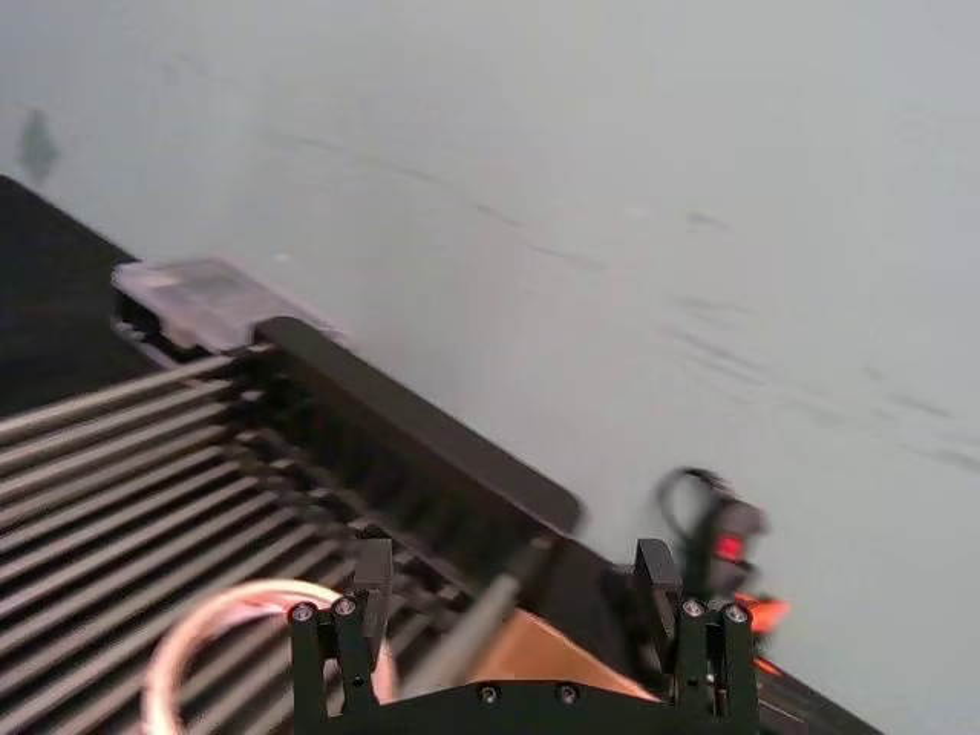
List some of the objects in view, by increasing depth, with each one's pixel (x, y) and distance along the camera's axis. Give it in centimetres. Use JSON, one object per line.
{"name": "pink ring", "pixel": [239, 604], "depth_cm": 27.2}
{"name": "brown cardboard box", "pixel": [527, 646], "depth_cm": 29.2}
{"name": "black roller conveyor", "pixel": [124, 507], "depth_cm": 30.7}
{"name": "orange plastic object", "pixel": [767, 616], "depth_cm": 31.1}
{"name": "clear plastic box", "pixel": [213, 305], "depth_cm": 43.8}

